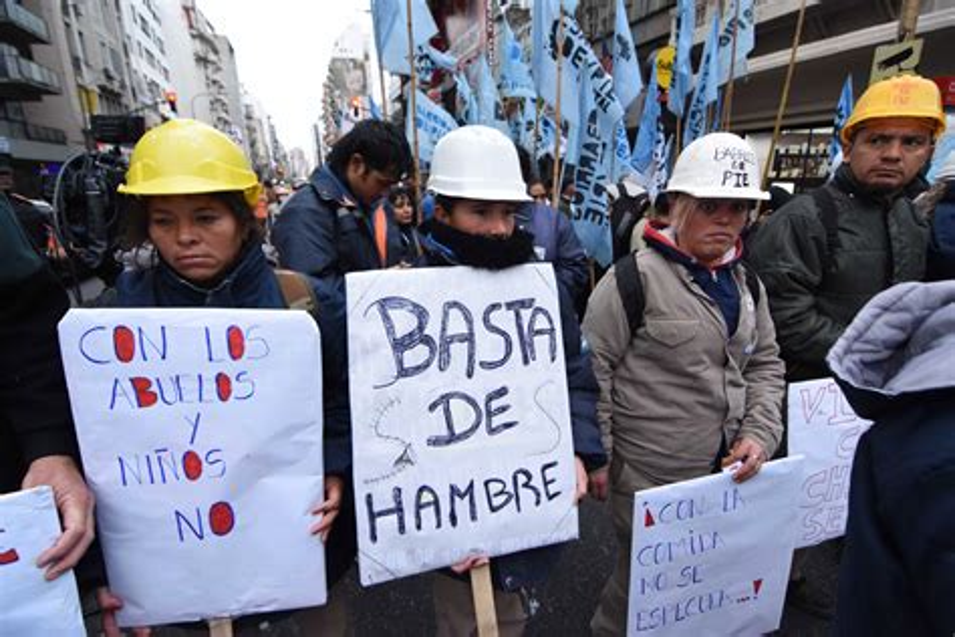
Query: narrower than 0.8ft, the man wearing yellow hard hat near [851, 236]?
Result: Nope.
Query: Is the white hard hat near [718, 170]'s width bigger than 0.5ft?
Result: Yep.
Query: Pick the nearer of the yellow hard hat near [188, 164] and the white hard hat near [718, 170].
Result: The yellow hard hat.
